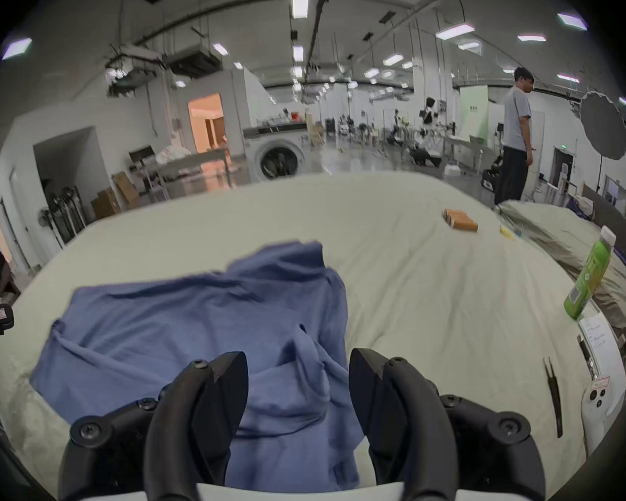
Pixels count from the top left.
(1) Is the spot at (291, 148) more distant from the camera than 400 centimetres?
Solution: no
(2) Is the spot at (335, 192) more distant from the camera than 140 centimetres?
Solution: no
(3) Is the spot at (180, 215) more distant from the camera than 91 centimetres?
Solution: no
